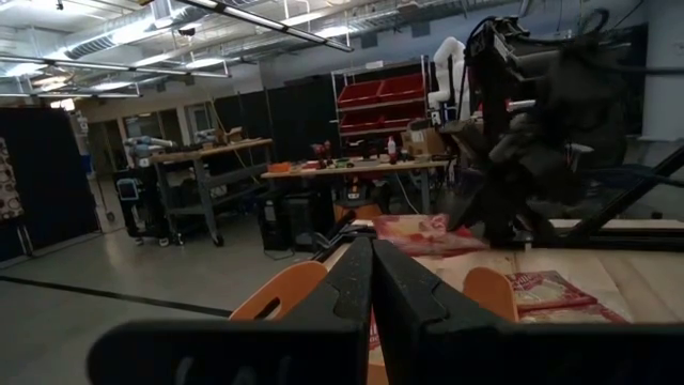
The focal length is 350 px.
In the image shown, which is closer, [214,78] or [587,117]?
[587,117]

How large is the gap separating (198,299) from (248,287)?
0.371m

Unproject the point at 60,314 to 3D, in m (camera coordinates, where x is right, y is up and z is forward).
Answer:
(-2.161, -0.905, 2.603)

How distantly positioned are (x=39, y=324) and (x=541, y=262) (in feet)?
10.752

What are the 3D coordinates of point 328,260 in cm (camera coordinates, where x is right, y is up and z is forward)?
(-3.7, -15.0, 80.6)

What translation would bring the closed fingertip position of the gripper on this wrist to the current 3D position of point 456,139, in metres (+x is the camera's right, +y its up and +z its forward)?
(0.117, 0.083, 0.282)

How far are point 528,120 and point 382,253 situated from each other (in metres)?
0.386

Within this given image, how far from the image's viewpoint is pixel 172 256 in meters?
3.611

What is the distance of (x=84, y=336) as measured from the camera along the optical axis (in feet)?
7.405

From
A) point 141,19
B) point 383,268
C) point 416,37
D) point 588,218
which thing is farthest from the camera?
point 416,37

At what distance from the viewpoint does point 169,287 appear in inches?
112.90

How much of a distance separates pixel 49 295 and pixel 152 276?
833mm

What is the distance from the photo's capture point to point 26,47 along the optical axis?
14.293ft

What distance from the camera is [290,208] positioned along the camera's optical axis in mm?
3389

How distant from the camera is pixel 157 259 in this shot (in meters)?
3.550

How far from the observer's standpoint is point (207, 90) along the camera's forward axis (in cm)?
534.0

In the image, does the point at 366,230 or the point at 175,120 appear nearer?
the point at 366,230

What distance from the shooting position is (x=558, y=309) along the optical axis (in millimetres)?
499

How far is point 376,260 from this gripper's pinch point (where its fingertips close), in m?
0.022

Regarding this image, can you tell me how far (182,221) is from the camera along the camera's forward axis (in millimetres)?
4098

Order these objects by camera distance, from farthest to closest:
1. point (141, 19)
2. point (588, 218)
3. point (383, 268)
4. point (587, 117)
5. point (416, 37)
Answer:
1. point (416, 37)
2. point (141, 19)
3. point (588, 218)
4. point (587, 117)
5. point (383, 268)

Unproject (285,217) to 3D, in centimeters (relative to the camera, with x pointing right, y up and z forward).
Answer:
(-58.4, -21.6, 345.8)

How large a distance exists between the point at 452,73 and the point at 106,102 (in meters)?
5.391

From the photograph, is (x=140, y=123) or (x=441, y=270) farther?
(x=140, y=123)

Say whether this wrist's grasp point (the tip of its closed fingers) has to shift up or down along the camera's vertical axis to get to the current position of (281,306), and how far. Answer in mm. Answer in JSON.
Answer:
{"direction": "down", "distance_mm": 122}

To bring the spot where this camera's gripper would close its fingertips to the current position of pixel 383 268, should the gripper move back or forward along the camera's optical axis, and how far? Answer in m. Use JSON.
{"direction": "back", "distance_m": 0.027}
